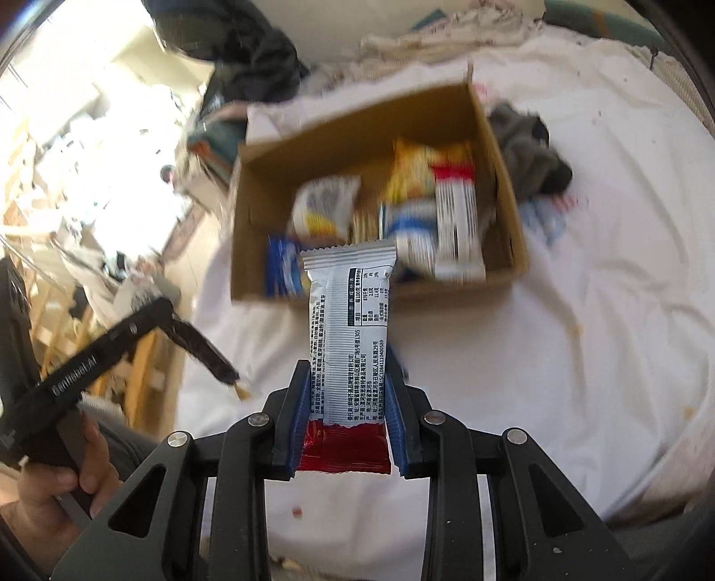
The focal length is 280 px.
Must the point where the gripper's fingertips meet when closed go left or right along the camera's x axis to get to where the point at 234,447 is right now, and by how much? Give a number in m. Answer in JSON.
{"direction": "left", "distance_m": 0.032}

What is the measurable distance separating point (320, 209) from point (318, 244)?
4.0 centimetres

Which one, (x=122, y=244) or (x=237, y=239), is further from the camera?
(x=122, y=244)

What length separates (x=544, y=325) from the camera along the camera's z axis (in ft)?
0.654

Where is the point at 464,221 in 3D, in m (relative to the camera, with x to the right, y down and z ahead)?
(0.101, -0.064, 0.214)

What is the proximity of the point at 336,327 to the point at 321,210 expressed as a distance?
0.727 ft

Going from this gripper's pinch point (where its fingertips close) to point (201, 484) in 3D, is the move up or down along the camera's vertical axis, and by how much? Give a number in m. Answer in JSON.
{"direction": "down", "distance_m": 0.019}

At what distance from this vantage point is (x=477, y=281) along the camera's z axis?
20.3 centimetres

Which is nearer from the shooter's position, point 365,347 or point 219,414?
point 365,347

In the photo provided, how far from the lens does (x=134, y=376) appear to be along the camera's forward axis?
3.901 feet

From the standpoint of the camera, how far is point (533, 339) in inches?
7.89

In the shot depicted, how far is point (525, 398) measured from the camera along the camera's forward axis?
0.181 metres

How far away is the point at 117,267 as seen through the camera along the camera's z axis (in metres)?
1.705

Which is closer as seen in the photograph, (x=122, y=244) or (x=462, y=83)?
(x=462, y=83)

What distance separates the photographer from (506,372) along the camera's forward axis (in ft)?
0.662

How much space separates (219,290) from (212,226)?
1.737 metres

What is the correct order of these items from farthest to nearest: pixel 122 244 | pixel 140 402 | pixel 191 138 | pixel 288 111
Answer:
1. pixel 122 244
2. pixel 140 402
3. pixel 288 111
4. pixel 191 138

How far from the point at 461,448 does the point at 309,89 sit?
110.0 cm

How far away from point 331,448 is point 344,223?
0.822ft

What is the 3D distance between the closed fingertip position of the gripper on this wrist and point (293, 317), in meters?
0.226

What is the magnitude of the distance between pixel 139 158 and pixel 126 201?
52.3 cm

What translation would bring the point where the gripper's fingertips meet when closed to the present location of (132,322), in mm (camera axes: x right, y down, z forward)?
(-145, -20, 14)

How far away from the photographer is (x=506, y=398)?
0.625ft

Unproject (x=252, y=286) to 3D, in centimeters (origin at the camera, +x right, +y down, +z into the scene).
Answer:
(-11.2, -1.3, 31.6)

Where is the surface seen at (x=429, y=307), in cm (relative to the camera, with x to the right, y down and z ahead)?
(8.3, 1.0, 26.7)

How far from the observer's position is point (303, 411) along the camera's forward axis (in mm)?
90

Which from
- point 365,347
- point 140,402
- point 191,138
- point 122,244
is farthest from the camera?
point 122,244
